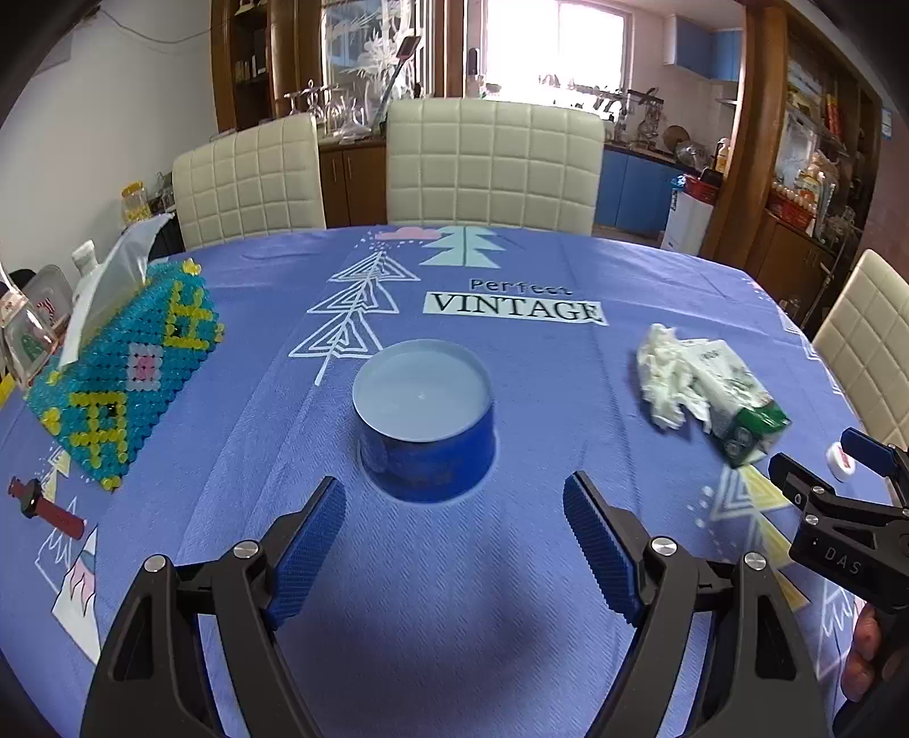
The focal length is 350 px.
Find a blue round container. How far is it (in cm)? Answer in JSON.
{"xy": [424, 393], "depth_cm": 17.2}
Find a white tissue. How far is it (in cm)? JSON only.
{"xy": [664, 367], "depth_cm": 22.3}
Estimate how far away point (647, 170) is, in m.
2.255
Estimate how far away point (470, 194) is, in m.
0.580
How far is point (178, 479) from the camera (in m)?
0.180
